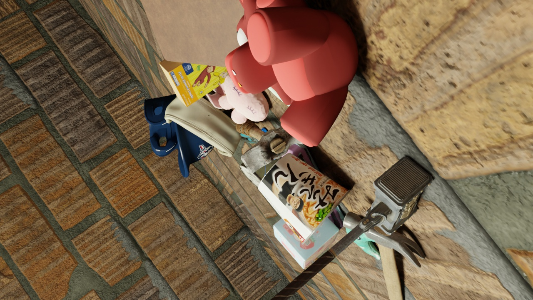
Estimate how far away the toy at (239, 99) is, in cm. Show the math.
Edge pixels: (220, 86), (268, 110)
Physical size ≈ 10.5 cm
Size in the image = √((268 − 220)² + (110 − 86)²) = 54 px
Focal length ≈ 380 px
Distance from the camera = focal length × physical size / size in the image = 380 × 10.5 / 54 = 73.9 cm
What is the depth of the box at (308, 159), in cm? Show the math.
Edge pixels: (292, 144), (342, 224)
Physical size ≈ 18.9 cm
Size in the image = √((342 − 292)² + (224 − 144)²) = 94 px
Distance from the camera = focal length × physical size / size in the image = 380 × 18.9 / 94 = 76.4 cm
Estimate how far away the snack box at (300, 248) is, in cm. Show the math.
Edge pixels: (280, 219), (315, 260)
Physical size ≈ 10.9 cm
Size in the image = √((315 − 280)² + (260 − 219)²) = 54 px
Distance from the camera = focal length × physical size / size in the image = 380 × 10.9 / 54 = 76.7 cm
